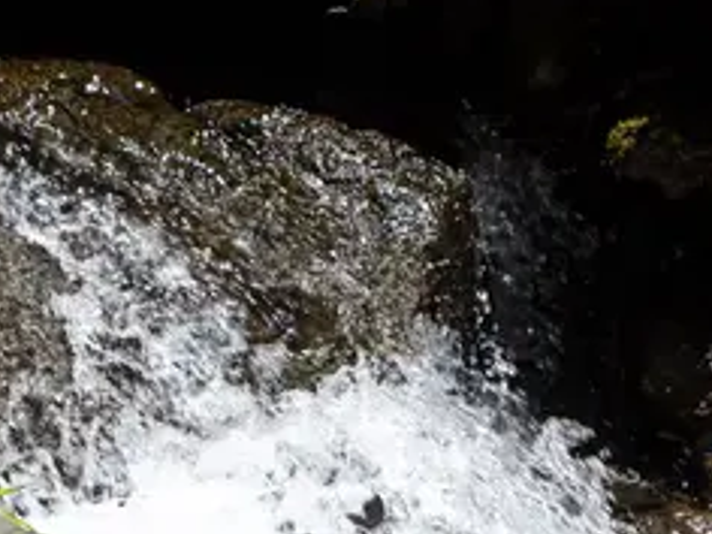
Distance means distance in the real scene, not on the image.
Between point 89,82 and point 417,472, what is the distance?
6.08 ft

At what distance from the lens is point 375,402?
6514 mm

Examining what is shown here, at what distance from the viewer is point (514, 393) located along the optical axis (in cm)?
686

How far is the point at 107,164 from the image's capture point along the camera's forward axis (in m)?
6.77

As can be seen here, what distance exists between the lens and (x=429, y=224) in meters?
7.02

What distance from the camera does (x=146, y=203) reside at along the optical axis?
22.0 feet

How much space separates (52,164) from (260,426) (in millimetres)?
1193

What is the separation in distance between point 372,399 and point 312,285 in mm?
463

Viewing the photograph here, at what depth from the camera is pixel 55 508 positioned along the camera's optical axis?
5850 mm

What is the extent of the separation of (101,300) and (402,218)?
1196 millimetres

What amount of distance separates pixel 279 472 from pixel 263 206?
1.10 m

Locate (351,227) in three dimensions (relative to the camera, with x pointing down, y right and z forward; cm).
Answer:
(-13, -2, 691)

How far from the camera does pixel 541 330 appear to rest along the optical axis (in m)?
7.09

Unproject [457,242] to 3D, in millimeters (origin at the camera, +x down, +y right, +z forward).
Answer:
(-84, 355, 7066)

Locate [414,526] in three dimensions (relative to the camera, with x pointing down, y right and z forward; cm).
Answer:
(81, 18, 618)

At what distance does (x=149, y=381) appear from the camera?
6.25 meters

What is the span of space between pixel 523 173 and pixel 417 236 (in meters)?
0.58

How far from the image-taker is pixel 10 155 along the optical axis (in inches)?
262
